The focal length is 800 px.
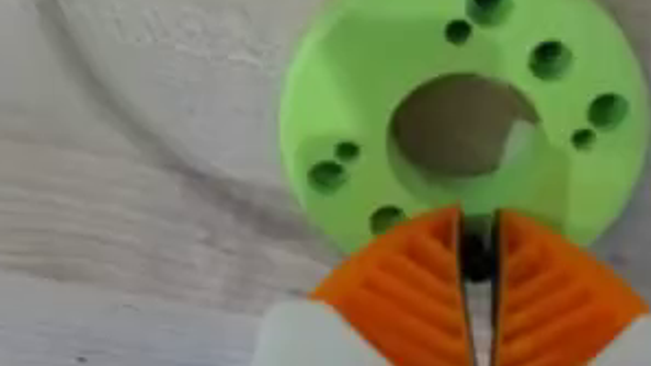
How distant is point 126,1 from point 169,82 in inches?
0.86

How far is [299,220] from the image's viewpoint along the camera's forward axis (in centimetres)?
23.0

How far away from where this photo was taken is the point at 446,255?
0.573 feet

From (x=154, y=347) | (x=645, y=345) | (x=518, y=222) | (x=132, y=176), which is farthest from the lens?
(x=154, y=347)

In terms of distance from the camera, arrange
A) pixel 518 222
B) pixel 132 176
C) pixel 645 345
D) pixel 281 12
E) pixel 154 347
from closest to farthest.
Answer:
pixel 645 345
pixel 518 222
pixel 281 12
pixel 132 176
pixel 154 347

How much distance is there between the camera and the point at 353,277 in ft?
0.568

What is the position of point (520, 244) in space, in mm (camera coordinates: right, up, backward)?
(43, -14, -175)

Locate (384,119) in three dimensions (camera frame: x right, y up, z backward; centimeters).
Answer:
(1.4, 1.5, -18.9)

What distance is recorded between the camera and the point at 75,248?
243 mm

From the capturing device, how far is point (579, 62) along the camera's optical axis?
0.578 ft

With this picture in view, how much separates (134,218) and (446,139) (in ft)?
0.295

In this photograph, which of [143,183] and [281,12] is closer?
[281,12]

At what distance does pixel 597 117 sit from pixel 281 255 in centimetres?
9.9

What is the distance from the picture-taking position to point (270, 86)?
0.694 feet

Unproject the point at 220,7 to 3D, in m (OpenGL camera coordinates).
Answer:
(-0.025, 0.043, -0.203)

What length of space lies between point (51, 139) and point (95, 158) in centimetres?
1.2

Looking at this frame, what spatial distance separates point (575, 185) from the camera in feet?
0.631

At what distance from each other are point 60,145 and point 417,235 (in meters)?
0.103

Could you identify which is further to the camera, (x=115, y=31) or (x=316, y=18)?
(x=115, y=31)

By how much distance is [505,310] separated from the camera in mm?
163

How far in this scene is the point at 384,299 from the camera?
0.168 metres

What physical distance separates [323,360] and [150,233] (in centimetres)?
10.2

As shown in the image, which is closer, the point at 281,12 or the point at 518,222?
the point at 518,222
